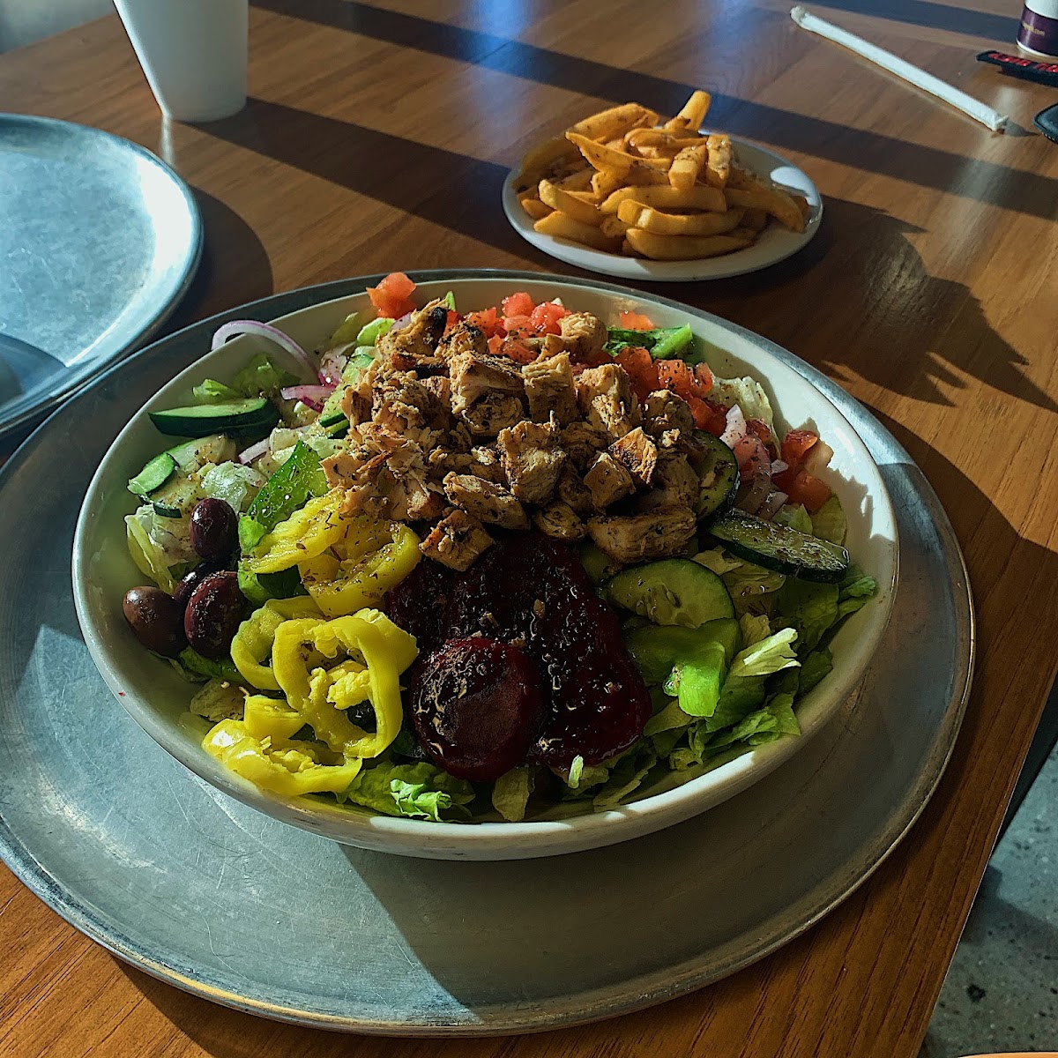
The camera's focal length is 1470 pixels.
Prompt: Depth of the roasted beet slice at (556, 644) from the viewer in cm?
Response: 46.1 cm

Prompt: camera-to-white plate of fries at (659, 196) minus camera-to-banana pepper ring at (279, 752) in cm?
Response: 25.7 cm

Prompt: Need depth of the round white plate at (703, 266) from the camera. (Unit: cm)
Response: 70.0 cm

Prompt: Is it more than 22 cm from the camera to the surface at (989, 607)?
Response: yes

Prompt: Camera distance of the surface at (651, 64) in cm?
Response: 97.4 cm

Prompt: How long would a straight line from the surface at (989, 607) to the roasted beet slice at (556, 644) be in cm?
Response: 18.3 cm

Prompt: Compute the depth of the surface at (205, 560) in camera coordinates. (Unit: cm)
Response: 52.2 cm

